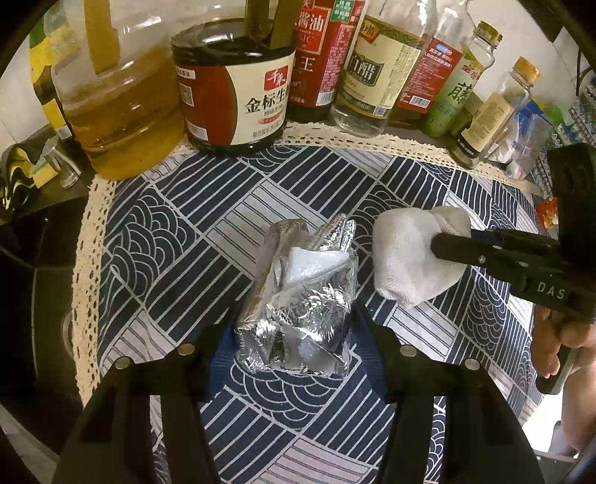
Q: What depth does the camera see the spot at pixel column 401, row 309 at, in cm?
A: 16.9 cm
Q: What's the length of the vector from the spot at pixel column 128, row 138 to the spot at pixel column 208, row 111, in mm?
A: 79 mm
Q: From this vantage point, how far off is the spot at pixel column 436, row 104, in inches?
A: 8.8 in
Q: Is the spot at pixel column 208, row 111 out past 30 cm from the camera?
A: no
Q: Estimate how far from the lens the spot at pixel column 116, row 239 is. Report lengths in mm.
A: 149 mm
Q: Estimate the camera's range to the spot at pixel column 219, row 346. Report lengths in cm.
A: 7.6 cm
